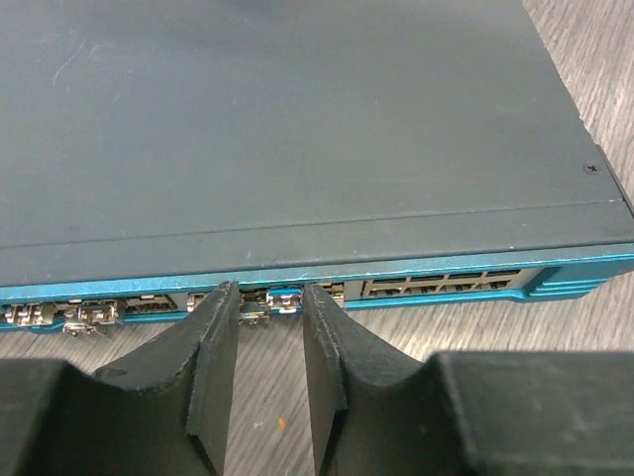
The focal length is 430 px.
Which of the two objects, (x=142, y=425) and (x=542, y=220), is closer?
(x=142, y=425)

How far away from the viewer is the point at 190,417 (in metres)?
0.06

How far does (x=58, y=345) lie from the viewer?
0.581 feet

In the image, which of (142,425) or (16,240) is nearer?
(142,425)

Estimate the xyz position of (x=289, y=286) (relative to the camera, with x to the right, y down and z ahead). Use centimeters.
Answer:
(-1.0, 1.7, 15.3)

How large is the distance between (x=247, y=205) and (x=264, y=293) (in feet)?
0.11

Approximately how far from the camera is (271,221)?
6.23 inches

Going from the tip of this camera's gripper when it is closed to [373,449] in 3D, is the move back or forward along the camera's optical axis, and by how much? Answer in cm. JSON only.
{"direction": "back", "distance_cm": 9.3}

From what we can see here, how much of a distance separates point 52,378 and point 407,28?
0.732 feet

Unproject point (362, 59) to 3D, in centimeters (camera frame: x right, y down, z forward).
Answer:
(2.0, -8.2, 20.1)

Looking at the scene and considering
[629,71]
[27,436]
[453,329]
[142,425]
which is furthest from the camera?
[629,71]

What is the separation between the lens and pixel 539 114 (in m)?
0.19

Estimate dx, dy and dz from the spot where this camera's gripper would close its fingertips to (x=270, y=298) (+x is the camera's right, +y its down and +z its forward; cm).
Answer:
(0.0, 0.3, 0.7)

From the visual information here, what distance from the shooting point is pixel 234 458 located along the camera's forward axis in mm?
158

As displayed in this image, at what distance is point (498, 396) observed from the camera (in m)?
0.03

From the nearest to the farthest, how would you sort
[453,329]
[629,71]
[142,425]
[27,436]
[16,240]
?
1. [27,436]
2. [142,425]
3. [16,240]
4. [453,329]
5. [629,71]

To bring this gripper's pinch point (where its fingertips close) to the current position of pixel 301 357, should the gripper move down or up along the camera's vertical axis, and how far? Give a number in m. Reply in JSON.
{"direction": "down", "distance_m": 0.031}

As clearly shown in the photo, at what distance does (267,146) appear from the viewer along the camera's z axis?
0.575 feet

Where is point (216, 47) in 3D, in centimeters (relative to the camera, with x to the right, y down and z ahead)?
(-5.0, -9.4, 20.6)

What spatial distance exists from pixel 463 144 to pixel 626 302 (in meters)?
0.10

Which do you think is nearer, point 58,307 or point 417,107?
point 58,307

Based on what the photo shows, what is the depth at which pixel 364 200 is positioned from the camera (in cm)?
16.4

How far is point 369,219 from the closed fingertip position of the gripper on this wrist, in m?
0.04

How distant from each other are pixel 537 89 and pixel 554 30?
12.2 cm

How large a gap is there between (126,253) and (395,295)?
104 mm

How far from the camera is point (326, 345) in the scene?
89mm

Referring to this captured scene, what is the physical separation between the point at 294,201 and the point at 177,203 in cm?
4.5
